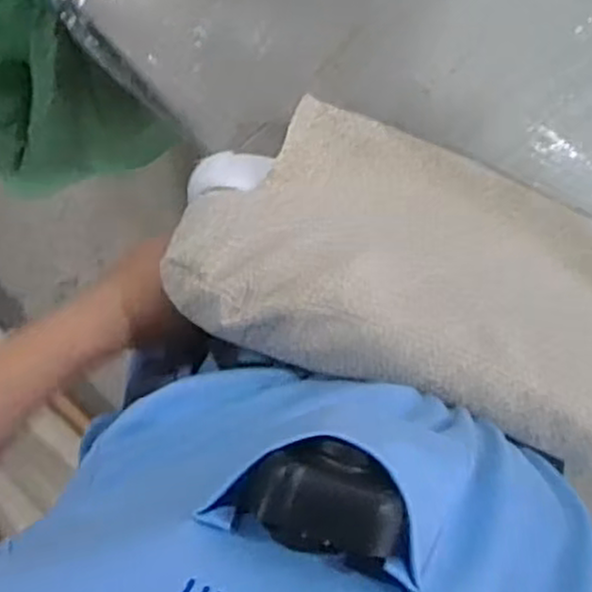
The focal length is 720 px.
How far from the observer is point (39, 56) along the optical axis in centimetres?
70.3

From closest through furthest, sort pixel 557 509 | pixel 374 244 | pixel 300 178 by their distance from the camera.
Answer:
1. pixel 557 509
2. pixel 374 244
3. pixel 300 178

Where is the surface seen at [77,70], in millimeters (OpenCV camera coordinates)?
(-217, -229, 737)

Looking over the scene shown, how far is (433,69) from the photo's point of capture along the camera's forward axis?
1.929 feet

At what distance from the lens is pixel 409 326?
41.5 centimetres

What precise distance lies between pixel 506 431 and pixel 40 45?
0.550m

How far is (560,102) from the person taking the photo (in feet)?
1.927

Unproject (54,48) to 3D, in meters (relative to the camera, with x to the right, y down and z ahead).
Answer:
(-0.223, -0.232, 0.683)

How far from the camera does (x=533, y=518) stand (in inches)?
13.23

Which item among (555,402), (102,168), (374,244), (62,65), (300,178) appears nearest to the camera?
(555,402)

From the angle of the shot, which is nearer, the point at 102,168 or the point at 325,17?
the point at 325,17

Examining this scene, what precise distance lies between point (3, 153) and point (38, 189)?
0.095m

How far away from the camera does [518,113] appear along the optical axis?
590mm

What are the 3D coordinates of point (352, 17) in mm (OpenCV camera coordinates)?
(47, -234, 585)

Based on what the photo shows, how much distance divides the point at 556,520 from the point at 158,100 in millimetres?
450

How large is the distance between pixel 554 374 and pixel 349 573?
253 mm

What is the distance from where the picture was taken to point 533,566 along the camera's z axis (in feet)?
0.963

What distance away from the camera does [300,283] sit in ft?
1.377

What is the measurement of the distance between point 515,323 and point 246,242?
18.9 cm

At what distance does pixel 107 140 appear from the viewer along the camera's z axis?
34.00 inches

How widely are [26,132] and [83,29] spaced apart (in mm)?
226

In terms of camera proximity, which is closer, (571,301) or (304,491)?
(304,491)

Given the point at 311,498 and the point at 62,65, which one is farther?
the point at 62,65
